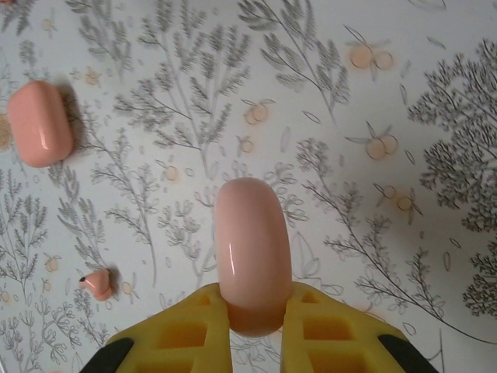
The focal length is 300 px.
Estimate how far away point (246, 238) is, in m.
0.078
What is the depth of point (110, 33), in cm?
20.9
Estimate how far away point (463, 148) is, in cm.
14.0
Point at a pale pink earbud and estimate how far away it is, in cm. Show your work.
Pixel: (97, 281)
Endpoints: (91, 273), (104, 300)
Apparent size = √((104 − 91)² + (300 − 273)²) = 30 px
Real size ≈ 2.1 cm
Distance from the camera = focal length × real size / apparent size = 300 × 2.1 / 30 = 21.0 cm
